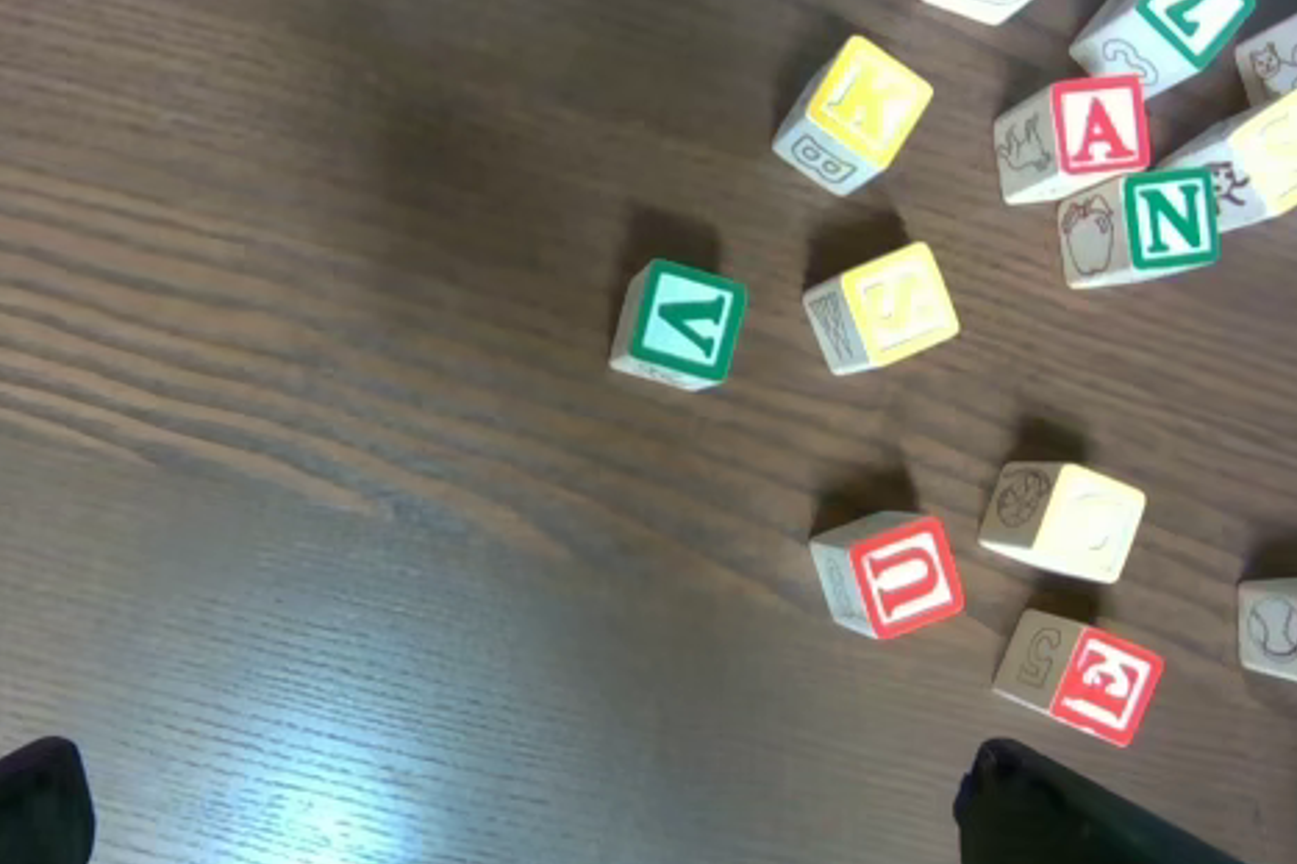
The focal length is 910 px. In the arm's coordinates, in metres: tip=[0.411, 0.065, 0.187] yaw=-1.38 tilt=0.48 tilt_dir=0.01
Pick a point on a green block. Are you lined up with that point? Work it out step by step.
Green block: pixel (679, 326)
Where the gripper would land: (456, 591)
Offset right in the image: about 0.062 m
Offset up in the image: about 0.081 m
Image right, in the arm's axes = (cos(yaw), sin(yaw)) = (cos(-1.38), sin(-1.38)) = (0.190, -0.982)
Image up, in the arm's axes = (-sin(yaw), cos(yaw)) = (0.982, 0.190)
Move = offset right * image right + offset up * image up = 0.062 * (0.190, -0.982) + 0.081 * (0.982, 0.190) = (0.091, -0.045) m
Target = tip + move = (0.411, 0.065) + (0.091, -0.045) = (0.502, 0.020) m
Length of the move = sqrt(0.091^2 + (-0.045)^2) = 0.102 m
Lined up (within 0.02 m)? 0.102 >= 0.02, so no
